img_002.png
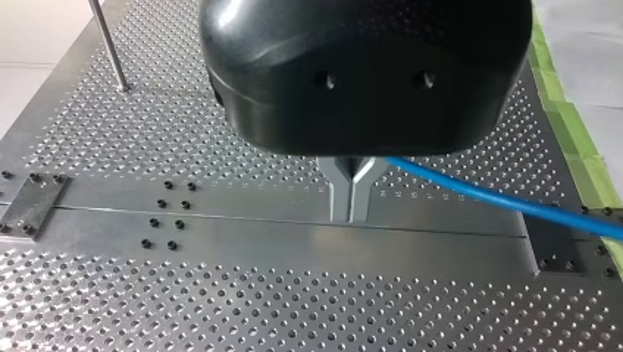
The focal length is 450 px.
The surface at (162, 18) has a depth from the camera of 84.4 cm.
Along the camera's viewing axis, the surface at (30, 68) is 178.8 cm out.
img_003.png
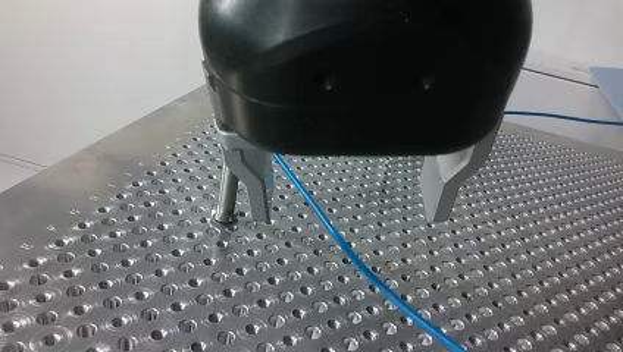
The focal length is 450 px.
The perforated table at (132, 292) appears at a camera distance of 23.3 cm.
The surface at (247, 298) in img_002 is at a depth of 47.7 cm.
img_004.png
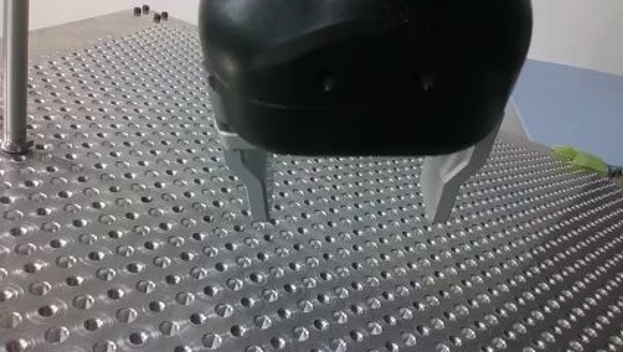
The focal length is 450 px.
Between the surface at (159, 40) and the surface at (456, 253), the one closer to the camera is the surface at (456, 253).
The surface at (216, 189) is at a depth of 31.6 cm.
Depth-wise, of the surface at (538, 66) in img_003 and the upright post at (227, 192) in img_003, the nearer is the upright post at (227, 192) in img_003.
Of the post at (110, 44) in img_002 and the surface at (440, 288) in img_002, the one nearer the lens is the surface at (440, 288) in img_002.
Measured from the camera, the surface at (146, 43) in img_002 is 78.9 cm away.
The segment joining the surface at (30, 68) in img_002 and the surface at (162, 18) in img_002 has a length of 128.5 cm.
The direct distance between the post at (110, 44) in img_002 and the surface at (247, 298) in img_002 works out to 43.0 cm.
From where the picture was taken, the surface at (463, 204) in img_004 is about 43.2 cm away.
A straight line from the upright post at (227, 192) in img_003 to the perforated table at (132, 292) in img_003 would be 9.0 cm long.
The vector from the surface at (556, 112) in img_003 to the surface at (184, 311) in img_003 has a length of 112.4 cm.
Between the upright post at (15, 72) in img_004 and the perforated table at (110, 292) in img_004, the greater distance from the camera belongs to the upright post.
